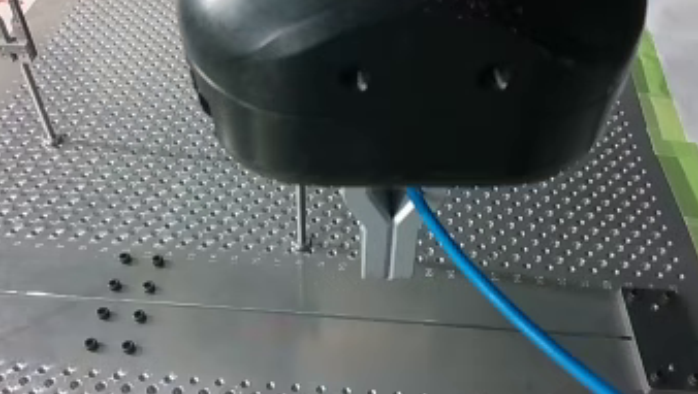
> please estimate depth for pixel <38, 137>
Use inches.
Estimated at 26.8 in.
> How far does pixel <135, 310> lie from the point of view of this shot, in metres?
0.530 m from the camera.
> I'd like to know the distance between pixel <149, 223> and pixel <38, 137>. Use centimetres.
approx 18.8 cm
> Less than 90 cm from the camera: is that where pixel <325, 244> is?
Yes
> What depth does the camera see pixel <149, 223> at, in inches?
23.7 in, roughly.
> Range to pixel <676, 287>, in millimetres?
The camera is 572 mm from pixel <676, 287>.
